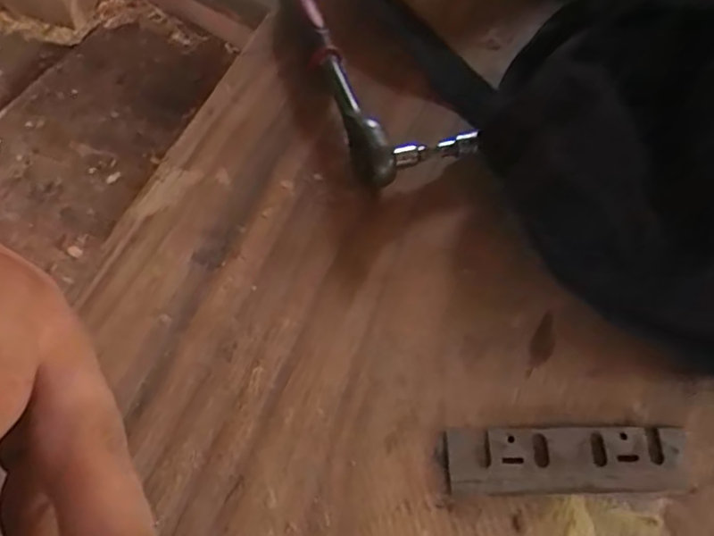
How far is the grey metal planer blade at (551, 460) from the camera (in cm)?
26.7
